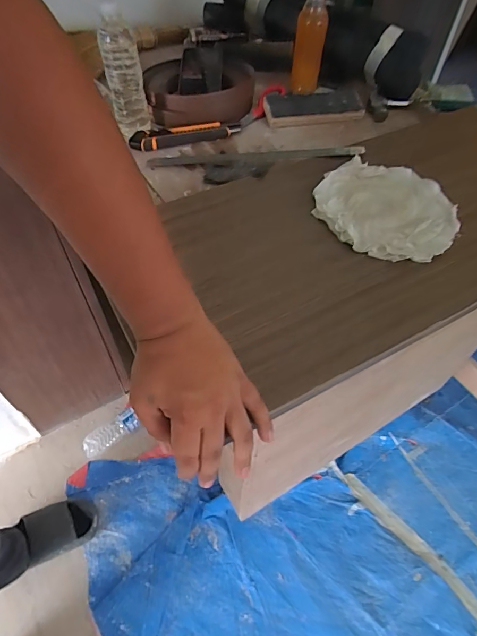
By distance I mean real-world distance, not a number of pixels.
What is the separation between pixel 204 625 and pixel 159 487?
31.5 cm

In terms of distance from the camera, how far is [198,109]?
66.8cm

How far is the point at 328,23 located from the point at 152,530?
1.126 m

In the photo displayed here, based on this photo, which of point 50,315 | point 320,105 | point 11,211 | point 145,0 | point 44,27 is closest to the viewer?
point 44,27

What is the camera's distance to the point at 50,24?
236 mm

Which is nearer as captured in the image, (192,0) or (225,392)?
(225,392)

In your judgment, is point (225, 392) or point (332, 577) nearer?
point (225, 392)

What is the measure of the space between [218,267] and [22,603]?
3.024 ft

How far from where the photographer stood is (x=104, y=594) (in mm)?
903

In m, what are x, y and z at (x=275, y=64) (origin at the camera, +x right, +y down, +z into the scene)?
(0.074, -0.506, 0.802)

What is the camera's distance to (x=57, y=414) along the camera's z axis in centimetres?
107.9

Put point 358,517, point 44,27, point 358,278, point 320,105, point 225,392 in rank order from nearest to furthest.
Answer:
point 44,27, point 225,392, point 358,278, point 320,105, point 358,517

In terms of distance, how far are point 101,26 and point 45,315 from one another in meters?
0.512

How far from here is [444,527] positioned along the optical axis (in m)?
1.009

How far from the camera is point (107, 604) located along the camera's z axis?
0.893 m

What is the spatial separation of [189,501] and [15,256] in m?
0.709

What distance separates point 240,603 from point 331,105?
1052mm

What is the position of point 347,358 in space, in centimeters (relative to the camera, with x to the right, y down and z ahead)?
(11.0, 4.0, 40.5)

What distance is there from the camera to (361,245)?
0.496 meters

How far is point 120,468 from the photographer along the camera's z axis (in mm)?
1073

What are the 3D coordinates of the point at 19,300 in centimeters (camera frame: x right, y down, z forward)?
(-41.1, -3.3, 75.5)

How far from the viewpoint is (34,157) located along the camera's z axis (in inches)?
10.09

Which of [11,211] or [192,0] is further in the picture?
[192,0]
